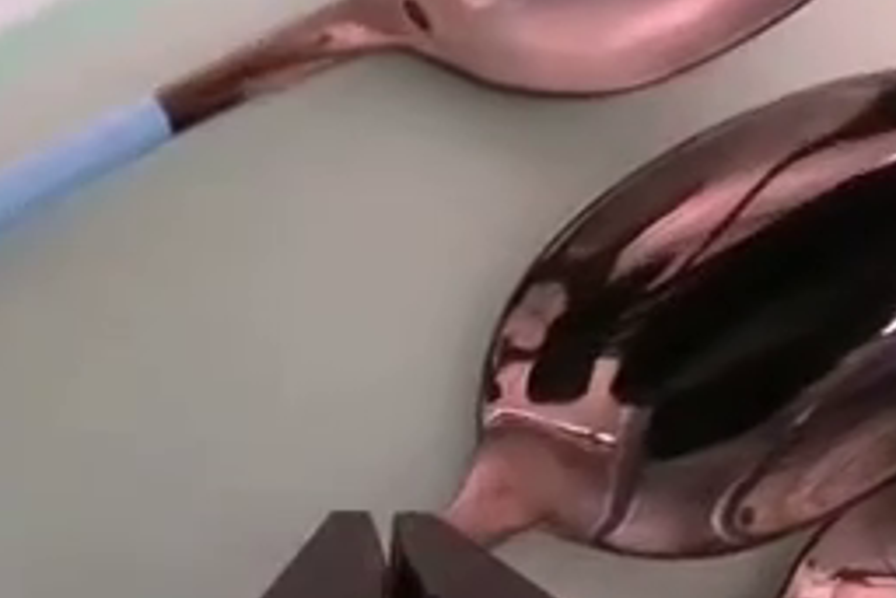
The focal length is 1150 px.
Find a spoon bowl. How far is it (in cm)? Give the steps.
Pixel: (789, 302)
Opposite edges: (671, 150), (870, 492)
Size in pixels = √((870 - 671)² + (492 - 150)²) = 396 px
Physical size ≈ 4.1 cm
Distance from the camera = focal length · physical size / size in pixels = 1150 · 4.1 / 396 = 11.9 cm
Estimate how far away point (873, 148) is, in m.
0.111
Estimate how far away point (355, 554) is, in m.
0.095
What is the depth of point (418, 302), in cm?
12.8
